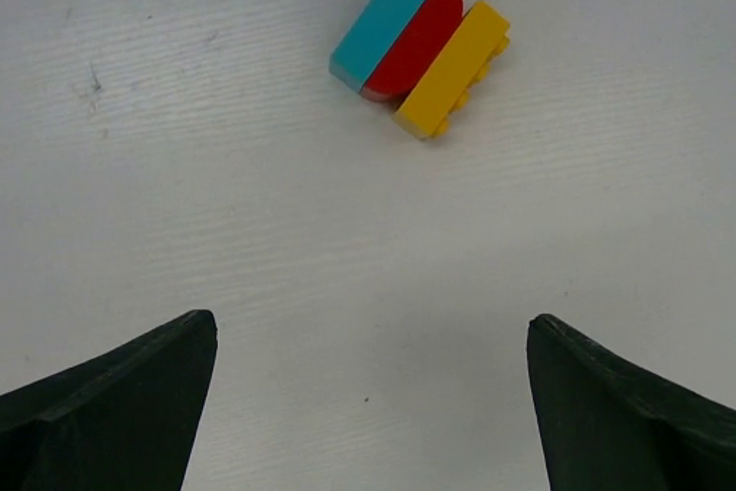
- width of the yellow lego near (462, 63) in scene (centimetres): 2.0
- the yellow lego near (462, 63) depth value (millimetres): 256
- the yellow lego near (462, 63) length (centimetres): 6.5
